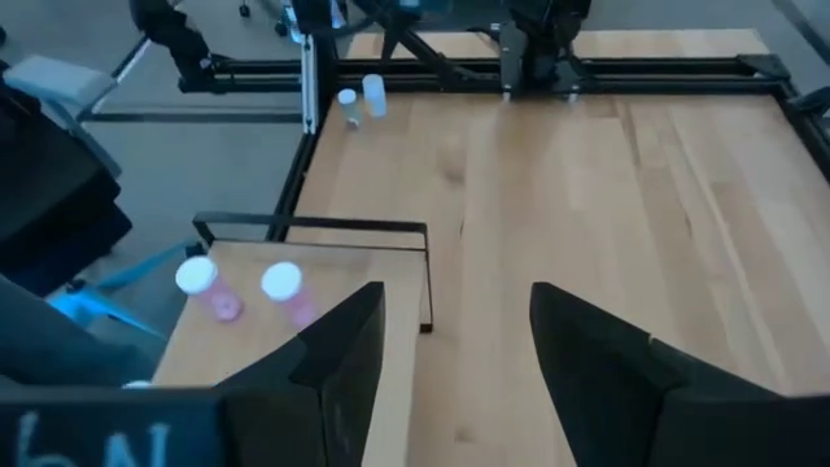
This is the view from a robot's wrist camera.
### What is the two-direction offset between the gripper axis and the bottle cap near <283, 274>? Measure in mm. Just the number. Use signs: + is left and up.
[101, -75]

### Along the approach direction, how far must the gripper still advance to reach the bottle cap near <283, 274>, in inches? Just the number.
6.4

